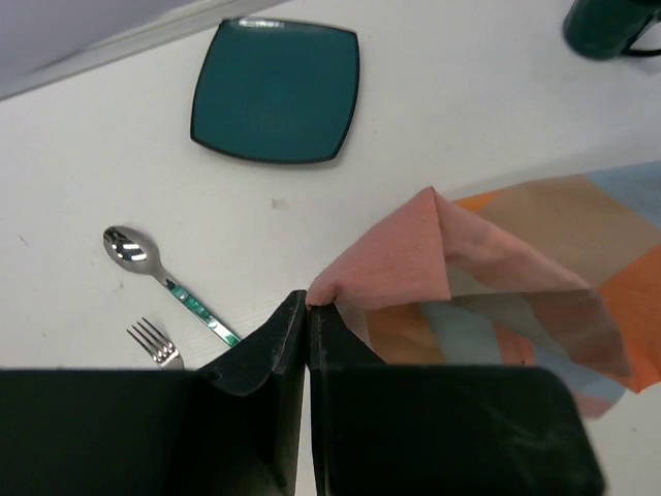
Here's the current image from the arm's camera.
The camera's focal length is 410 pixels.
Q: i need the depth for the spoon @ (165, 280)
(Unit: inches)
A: 17.0 inches
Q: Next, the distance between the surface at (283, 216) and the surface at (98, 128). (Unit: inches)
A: 10.1 inches
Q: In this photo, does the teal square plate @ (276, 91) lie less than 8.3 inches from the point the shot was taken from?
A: No
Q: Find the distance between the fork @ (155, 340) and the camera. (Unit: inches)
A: 16.5 inches
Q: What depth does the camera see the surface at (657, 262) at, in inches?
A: 11.4 inches
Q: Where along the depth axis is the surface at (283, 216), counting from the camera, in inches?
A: 17.6 inches
